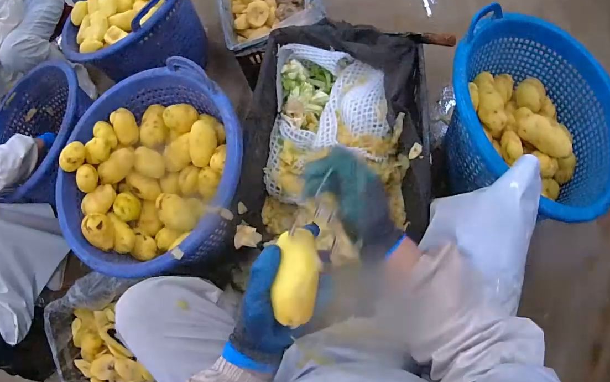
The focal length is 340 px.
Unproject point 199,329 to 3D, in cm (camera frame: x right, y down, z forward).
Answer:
(-14.7, 20.3, 44.7)

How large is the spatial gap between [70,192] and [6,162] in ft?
0.703

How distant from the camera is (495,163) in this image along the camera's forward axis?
55.6cm

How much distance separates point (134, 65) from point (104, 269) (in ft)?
2.036

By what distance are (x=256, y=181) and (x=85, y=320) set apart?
613mm

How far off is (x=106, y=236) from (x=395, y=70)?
67.6 cm

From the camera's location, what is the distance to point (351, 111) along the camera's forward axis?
0.694 metres

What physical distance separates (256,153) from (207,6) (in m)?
0.820

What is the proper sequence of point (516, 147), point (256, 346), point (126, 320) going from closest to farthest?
point (256, 346)
point (126, 320)
point (516, 147)

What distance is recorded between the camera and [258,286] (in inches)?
14.29

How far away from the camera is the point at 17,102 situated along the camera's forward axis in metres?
0.788

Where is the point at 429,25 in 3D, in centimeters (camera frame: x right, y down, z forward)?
(46.3, -57.4, 105.8)

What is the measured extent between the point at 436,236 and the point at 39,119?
1.227 m

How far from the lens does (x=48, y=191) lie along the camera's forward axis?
696mm

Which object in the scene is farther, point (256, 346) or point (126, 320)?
point (126, 320)

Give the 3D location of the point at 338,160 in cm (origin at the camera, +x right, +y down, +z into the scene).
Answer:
(4.0, -3.5, 39.5)

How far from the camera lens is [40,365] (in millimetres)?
746

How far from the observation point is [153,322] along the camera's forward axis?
419 mm

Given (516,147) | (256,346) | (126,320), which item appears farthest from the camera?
(516,147)

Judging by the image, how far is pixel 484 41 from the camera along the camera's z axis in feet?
2.056

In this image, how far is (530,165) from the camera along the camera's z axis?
1.322 feet
